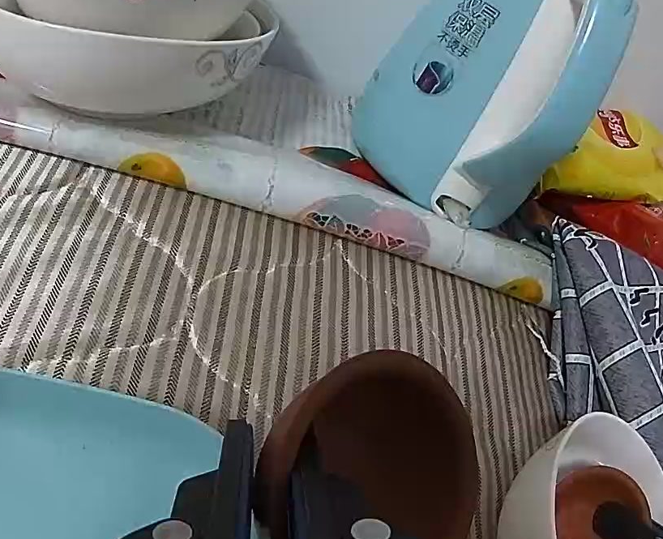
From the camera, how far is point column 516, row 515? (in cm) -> 18.6 cm
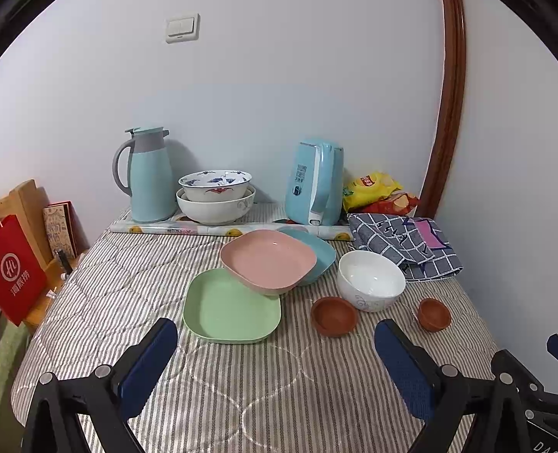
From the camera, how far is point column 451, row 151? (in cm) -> 58.3 cm
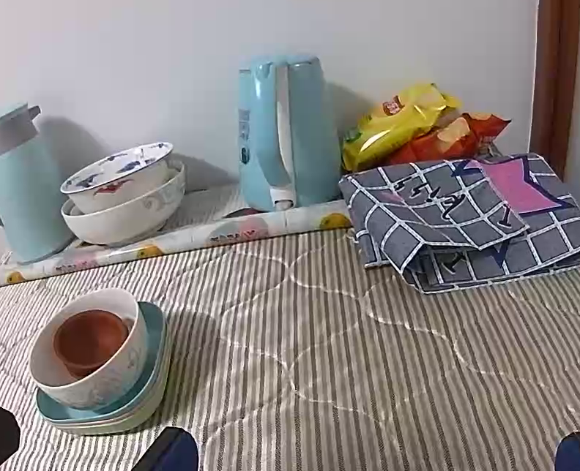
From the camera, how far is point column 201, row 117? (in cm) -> 69.0 cm
